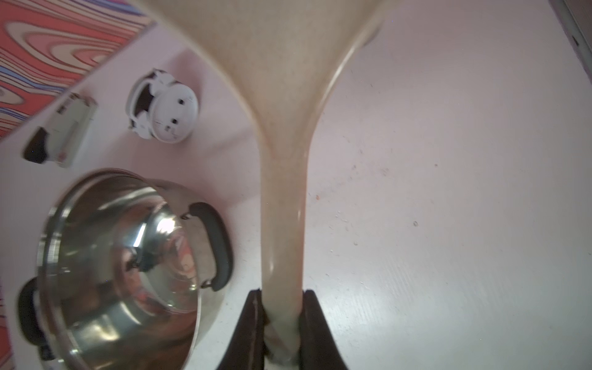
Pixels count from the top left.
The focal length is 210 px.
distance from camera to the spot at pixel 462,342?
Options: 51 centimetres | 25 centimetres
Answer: 25 centimetres
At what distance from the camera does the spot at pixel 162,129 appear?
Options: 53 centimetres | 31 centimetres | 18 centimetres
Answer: 31 centimetres
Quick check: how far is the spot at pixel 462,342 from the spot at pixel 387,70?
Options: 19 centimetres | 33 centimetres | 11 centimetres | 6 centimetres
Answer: 33 centimetres
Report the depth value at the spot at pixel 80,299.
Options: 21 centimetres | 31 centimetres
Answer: 31 centimetres
